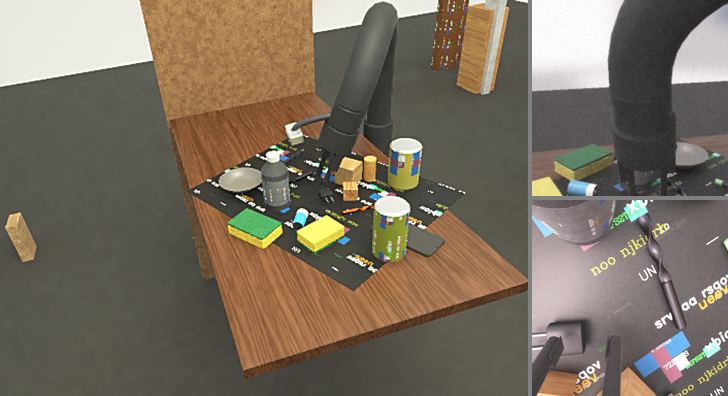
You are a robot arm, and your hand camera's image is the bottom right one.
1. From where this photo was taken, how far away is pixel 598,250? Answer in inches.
Around 5.9 in.
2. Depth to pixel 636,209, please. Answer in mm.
149 mm.
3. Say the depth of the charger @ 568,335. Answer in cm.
Estimated at 13.6 cm.
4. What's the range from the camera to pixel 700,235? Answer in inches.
Roughly 6.4 in from the viewpoint.
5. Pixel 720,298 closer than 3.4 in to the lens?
No.
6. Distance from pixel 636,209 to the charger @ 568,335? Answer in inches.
~5.4 in
